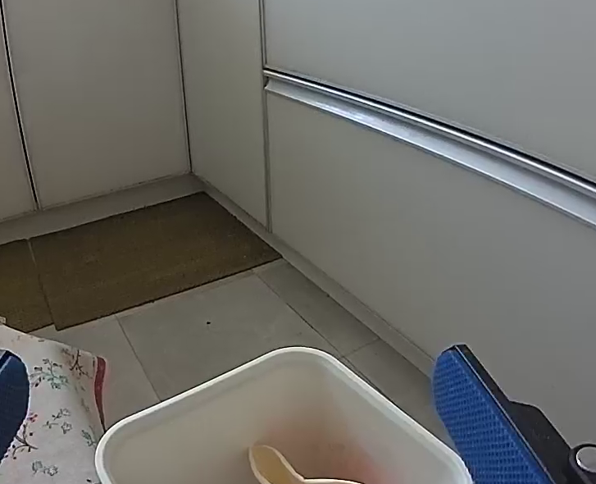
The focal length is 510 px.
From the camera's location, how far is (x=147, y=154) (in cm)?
118.7

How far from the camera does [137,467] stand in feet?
1.232

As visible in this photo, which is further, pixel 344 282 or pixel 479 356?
pixel 344 282

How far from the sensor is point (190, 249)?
110.0cm

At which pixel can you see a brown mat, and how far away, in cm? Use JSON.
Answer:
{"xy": [126, 255], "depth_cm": 108.0}

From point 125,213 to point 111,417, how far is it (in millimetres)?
665

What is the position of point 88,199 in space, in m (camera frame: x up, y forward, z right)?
(0.101, 1.154, -0.507)

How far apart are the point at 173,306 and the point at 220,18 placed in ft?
1.862

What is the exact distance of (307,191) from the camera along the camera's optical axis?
83.3 cm

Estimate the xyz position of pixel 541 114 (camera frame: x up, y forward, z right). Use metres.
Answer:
(0.117, 0.436, 0.238)

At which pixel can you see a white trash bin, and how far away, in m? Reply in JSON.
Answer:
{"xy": [413, 452], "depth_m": 0.369}

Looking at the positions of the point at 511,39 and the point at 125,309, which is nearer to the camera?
the point at 511,39

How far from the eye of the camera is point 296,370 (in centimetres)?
45.0

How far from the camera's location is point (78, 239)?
1.128 metres

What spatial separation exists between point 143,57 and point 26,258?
544 mm

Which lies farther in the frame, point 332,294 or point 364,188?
point 332,294

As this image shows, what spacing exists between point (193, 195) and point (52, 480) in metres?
1.067

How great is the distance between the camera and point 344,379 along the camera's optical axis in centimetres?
42.4

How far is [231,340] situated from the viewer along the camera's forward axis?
854 mm
